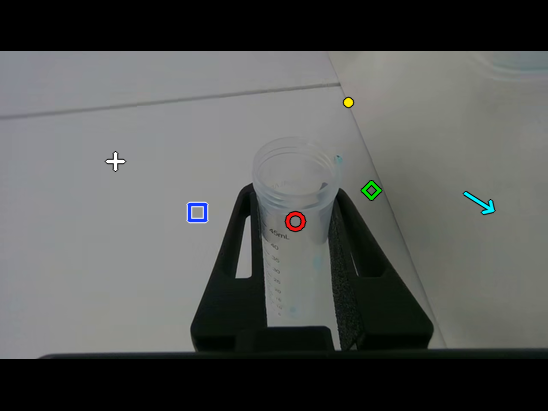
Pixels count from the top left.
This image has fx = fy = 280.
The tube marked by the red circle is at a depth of 11 cm.
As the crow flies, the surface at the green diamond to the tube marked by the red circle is 26 cm.
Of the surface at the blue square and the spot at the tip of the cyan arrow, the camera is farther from the surface at the blue square.
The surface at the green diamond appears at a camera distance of 34 cm.
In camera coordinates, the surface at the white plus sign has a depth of 32 cm.
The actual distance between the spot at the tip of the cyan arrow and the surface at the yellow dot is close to 23 cm.
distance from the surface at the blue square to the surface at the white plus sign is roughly 12 cm
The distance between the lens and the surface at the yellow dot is 38 cm.
